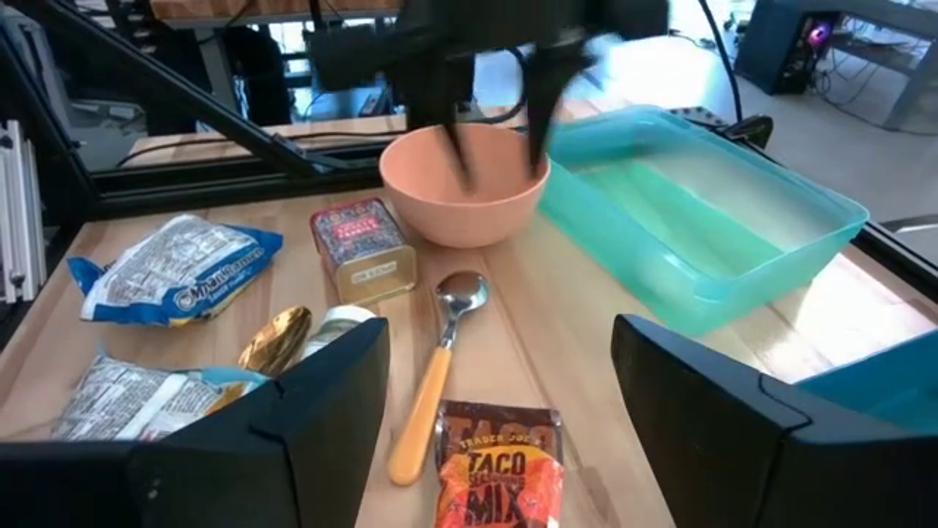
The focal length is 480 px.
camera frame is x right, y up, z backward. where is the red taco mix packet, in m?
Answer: 0.019, -0.116, -0.277
